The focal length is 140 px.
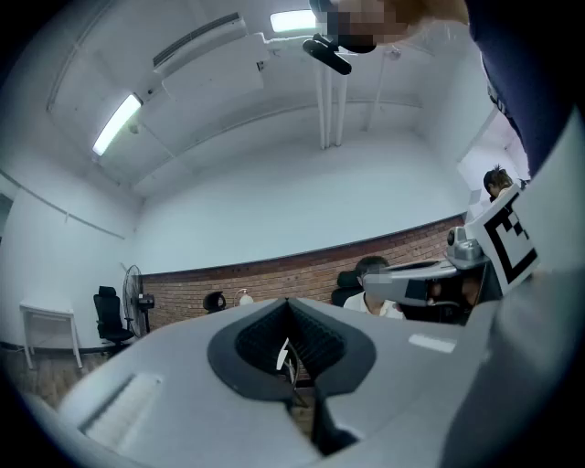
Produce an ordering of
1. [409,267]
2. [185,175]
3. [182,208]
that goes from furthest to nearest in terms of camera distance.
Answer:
[185,175] > [182,208] > [409,267]

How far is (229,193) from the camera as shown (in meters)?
1.754

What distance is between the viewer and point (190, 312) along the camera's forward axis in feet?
4.770

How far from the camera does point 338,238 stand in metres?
1.310

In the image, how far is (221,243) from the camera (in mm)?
1530

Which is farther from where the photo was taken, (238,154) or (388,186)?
(238,154)

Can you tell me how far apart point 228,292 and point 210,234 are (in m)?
0.750

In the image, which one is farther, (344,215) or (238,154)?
(238,154)

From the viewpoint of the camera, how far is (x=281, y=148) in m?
1.871

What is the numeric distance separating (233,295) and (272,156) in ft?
6.251

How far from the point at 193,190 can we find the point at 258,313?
2512 mm

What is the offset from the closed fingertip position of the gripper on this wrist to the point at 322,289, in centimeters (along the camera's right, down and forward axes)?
(34.0, 52.9, 119.4)

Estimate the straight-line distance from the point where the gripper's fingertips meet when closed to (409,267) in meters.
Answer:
0.160

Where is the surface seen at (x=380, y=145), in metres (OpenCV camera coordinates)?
(1.374, -1.269, 1.614)

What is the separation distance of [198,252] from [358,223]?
189.2 cm

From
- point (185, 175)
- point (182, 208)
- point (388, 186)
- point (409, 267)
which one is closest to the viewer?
point (409, 267)

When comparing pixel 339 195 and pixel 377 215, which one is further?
pixel 339 195

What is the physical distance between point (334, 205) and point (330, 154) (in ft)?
2.674

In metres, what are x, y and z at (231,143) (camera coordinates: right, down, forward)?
(-0.849, -1.336, 1.810)

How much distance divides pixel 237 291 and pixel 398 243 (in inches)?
74.27

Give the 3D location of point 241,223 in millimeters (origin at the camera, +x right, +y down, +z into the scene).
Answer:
(-535, -95, 1564)

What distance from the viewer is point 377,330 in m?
0.055

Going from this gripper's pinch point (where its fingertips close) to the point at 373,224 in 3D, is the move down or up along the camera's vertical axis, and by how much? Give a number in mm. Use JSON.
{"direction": "up", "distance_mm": 127}

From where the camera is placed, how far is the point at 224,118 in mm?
1510

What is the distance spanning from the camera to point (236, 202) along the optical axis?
5.517ft

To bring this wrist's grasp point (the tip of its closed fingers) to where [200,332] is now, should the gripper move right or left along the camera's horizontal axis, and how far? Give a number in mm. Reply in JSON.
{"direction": "left", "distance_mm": 53}

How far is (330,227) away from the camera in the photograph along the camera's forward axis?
4.470ft
